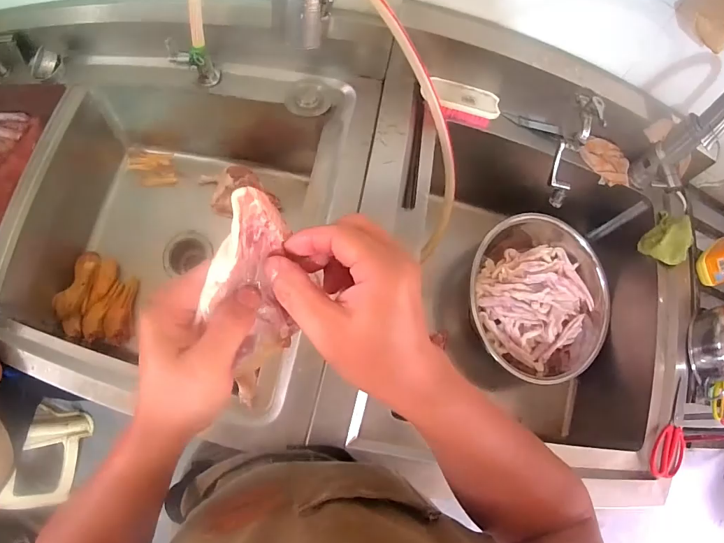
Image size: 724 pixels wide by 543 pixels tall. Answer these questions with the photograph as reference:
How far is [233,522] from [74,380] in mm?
436

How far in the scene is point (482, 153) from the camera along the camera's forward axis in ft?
3.04

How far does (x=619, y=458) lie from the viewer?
623 mm

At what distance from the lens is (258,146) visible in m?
0.91

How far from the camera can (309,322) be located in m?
0.25

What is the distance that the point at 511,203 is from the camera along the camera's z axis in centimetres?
94.8

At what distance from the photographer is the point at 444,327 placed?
1.02 m

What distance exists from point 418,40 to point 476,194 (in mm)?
371

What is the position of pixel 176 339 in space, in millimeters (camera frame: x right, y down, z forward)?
(-109, 41, 237)

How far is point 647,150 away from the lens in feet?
2.25

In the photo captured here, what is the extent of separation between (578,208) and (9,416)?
150.5cm

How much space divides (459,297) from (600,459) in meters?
0.54

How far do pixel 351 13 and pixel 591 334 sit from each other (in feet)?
2.86

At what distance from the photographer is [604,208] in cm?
92.6

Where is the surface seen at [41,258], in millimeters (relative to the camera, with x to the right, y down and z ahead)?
(-623, -29, 675)

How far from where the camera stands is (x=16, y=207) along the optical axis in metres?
0.60

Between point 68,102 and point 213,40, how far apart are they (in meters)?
0.35

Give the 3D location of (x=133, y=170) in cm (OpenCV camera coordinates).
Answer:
(-54.1, -24.9, 91.3)
